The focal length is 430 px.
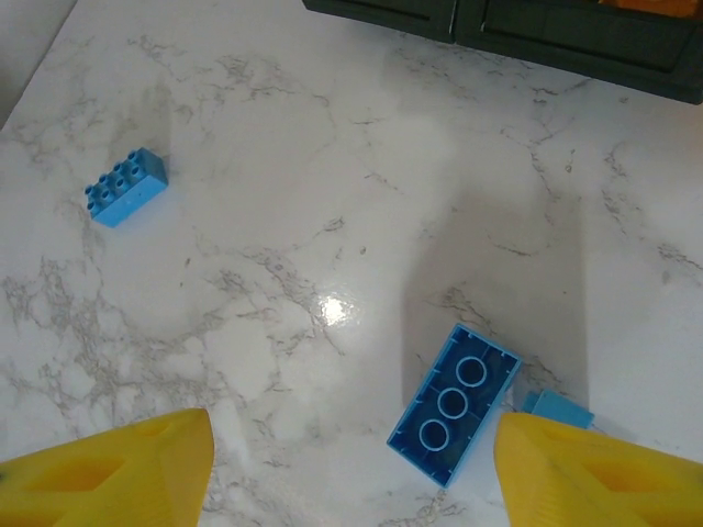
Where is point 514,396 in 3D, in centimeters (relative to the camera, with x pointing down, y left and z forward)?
(6.0, -7.5, 19.8)

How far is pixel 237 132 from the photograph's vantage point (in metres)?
0.324

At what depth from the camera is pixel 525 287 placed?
210mm

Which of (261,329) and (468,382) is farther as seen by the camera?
(261,329)

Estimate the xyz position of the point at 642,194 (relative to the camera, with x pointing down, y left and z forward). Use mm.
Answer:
(-34, -136, 200)

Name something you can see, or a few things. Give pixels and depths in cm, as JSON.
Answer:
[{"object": "overturned blue brick", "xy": [457, 403], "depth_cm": 18.9}]

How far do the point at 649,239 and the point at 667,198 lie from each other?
0.022 meters

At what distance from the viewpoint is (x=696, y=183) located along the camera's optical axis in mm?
193

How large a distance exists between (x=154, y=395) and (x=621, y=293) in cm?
27.8

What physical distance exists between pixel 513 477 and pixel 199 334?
0.240 metres

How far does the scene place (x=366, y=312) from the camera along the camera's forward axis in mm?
241

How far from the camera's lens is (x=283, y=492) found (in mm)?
230

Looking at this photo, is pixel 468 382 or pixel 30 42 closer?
pixel 468 382

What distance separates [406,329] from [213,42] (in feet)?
1.005

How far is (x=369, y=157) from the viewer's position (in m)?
0.269

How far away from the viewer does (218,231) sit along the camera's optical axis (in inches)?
11.97

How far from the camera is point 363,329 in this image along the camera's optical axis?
23.8 centimetres

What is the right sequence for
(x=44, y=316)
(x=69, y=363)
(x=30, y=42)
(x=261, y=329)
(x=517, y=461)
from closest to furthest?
1. (x=517, y=461)
2. (x=261, y=329)
3. (x=69, y=363)
4. (x=44, y=316)
5. (x=30, y=42)
